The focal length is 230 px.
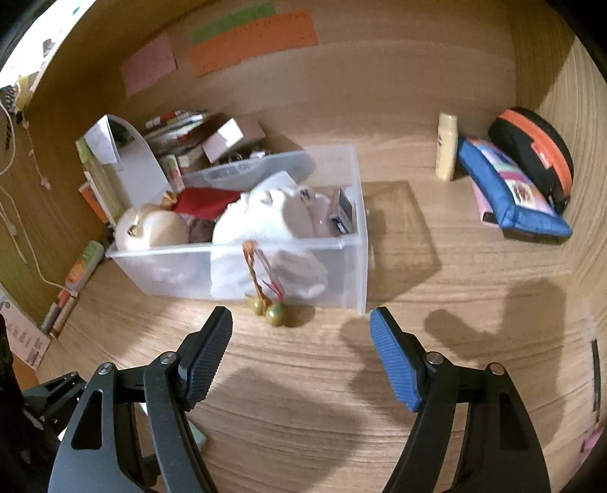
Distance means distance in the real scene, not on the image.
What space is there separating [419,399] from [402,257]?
17.1cm

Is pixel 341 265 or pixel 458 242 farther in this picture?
pixel 458 242

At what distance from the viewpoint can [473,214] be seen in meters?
0.231

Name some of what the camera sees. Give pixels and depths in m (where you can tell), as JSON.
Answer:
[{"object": "blue pouch", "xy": [508, 190]}, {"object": "clear plastic bin", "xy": [342, 273]}, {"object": "cream bottle", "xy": [447, 150], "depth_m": 0.256}, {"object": "orange-and-black round case", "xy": [535, 148]}]

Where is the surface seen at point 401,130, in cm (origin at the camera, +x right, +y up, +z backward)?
(15.5, 18.6, -30.0)

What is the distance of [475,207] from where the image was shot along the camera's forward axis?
0.784 ft

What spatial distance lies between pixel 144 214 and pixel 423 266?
26.8cm

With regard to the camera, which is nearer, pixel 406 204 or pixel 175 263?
pixel 175 263

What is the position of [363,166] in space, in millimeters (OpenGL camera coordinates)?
(103, 140, -356)

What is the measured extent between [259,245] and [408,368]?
10.8 centimetres

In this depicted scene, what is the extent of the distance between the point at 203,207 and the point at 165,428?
204 mm

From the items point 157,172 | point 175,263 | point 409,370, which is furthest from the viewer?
point 157,172

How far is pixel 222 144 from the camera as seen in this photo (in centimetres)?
30.0

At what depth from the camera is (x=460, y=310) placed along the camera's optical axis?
0.156 metres

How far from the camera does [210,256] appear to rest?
0.528 feet

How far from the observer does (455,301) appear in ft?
0.534

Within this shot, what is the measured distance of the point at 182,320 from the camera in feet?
0.673

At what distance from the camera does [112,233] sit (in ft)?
1.245
